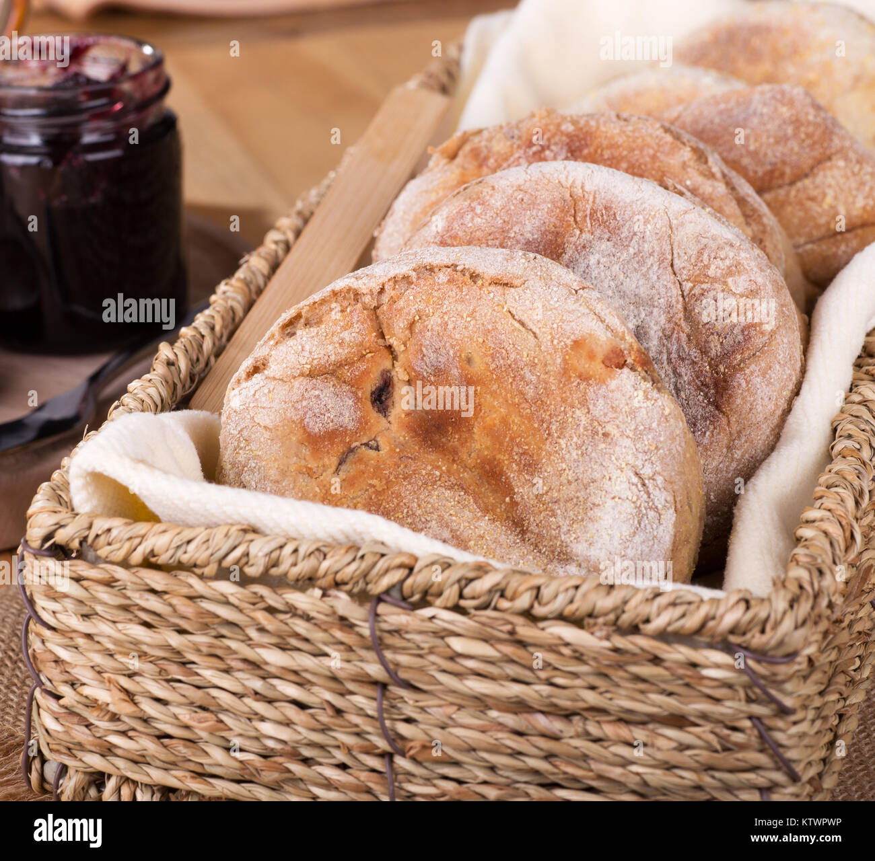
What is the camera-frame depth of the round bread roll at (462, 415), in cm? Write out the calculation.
Edges: (233, 375), (705, 506)
True size across the view ≈ 9.3 cm
Size in pixels = √((705 − 233)² + (506 − 375)²) = 490 px
Focal length ≈ 2600 px
Distance = focal length × true size / size in pixels = 2600 × 9.3 / 490 = 49.3 cm
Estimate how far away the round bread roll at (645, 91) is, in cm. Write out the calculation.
Edges: (574, 113), (727, 75)
True size across the view ≈ 3.6 cm
Size in pixels = √((727 − 574)² + (113 − 75)²) = 158 px
Distance = focal length × true size / size in pixels = 2600 × 3.6 / 158 = 59.2 cm
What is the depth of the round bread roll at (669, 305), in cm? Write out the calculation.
Edges: (425, 216), (728, 537)
True size across the view ≈ 8.7 cm
Size in pixels = √((728 − 425)² + (537 − 216)²) = 441 px
Distance = focal length × true size / size in pixels = 2600 × 8.7 / 441 = 51.3 cm
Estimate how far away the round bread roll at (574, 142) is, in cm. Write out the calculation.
Edges: (383, 217), (802, 269)
True size across the view ≈ 8.9 cm
Size in pixels = √((802 − 383)² + (269 − 217)²) = 422 px
Distance = focal length × true size / size in pixels = 2600 × 8.9 / 422 = 54.8 cm
